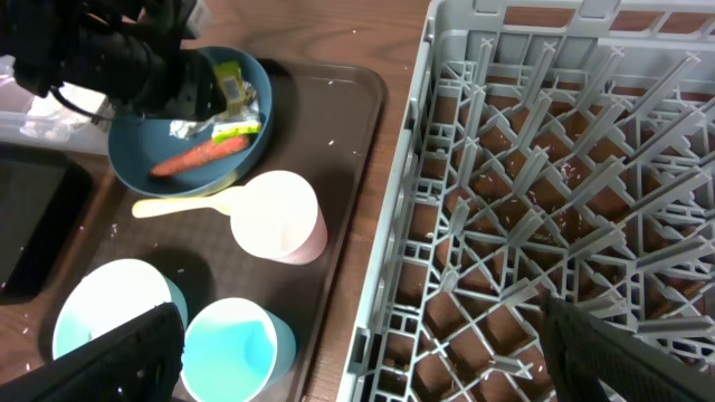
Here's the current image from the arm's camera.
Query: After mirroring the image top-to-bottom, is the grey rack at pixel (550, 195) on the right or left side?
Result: Right.
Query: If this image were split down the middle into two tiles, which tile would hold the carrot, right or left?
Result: Left.
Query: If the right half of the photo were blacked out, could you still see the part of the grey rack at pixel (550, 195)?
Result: No.
